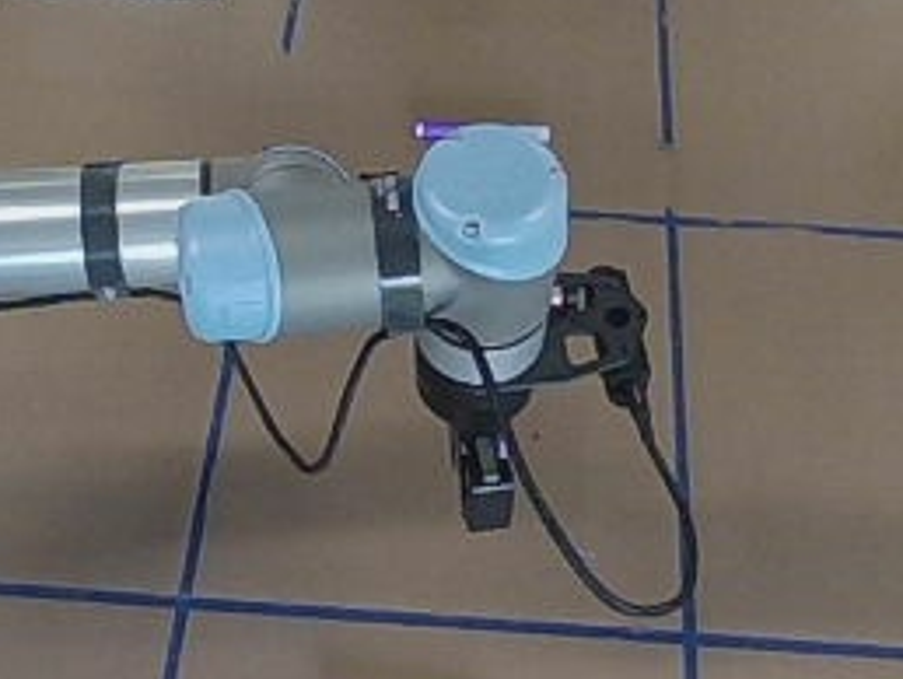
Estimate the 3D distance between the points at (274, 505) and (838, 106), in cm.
70.5
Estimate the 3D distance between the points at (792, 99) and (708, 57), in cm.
9.8
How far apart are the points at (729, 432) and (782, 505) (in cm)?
7.7
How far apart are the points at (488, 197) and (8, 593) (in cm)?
62.8
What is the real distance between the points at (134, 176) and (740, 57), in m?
0.801
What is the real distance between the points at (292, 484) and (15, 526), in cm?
22.8
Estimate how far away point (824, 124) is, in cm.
131.2
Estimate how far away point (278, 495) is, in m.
1.079
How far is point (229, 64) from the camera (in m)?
1.356
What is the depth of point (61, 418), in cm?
112.0
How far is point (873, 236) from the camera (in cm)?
123.0
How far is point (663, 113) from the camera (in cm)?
131.8
